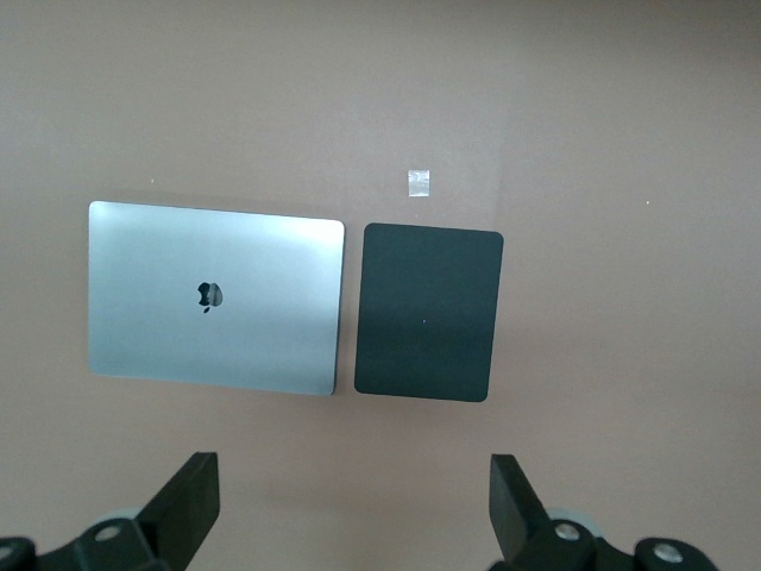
<question>Is the silver laptop located at (207,296) left or right of the robot hand?</question>
<answer>Left</answer>
<question>In the wrist cam, what up/down offset separates the end effector's pointing axis from the silver laptop located at (207,296)? Round it.</question>
<answer>Up by 0.02 m</answer>
<question>Compute the depth of the silver laptop located at (207,296) in camera coordinates. Round it.</question>
<answer>0.55 m</answer>
